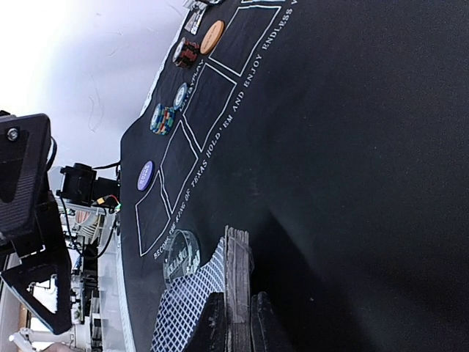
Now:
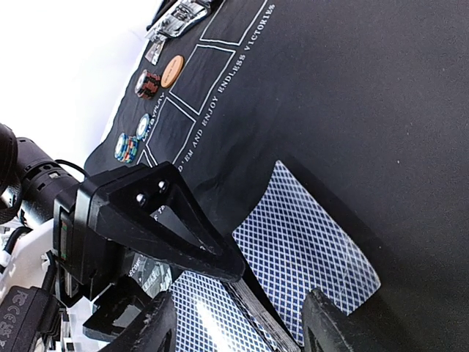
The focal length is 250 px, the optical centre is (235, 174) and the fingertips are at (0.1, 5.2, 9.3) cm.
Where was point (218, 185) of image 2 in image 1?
[261, 153]
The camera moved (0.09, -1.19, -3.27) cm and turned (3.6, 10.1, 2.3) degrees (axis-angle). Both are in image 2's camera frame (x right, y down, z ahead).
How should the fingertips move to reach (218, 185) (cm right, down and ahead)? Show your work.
Match in image 1: (261, 153)
Lens distortion: small
Without the rotation = (261, 153) rotated by (-3.6, -10.1, -2.3) degrees = (216, 169)
Parallax in y = 169 - 185 = -16 px
Pixels from centre = 169 - 174 = -5 px
Depth = (focal length · move down - pixels from centre · move ahead) / parallax = (250 · (-1.19) - (-5) · (-3.27)) / (-16) = (-297.5 - 16.35) / (-16) = -313.85 / (-16) = 19.6 cm
Right of the camera = (x - centre x) · depth / focal length = (218 - 235) · 19.6 / 250 = -1.3 cm
Down from the camera = (y - centre y) · depth / focal length = (185 - 174) · 19.6 / 250 = 0.9 cm
From the fingertips = (right, down, depth) - fingertips = (-1.3, 0.9, 19.6) - (0.1, 5.2, 9.3) = (-1.4, -4.3, 10.3) cm
Between the fingers? no
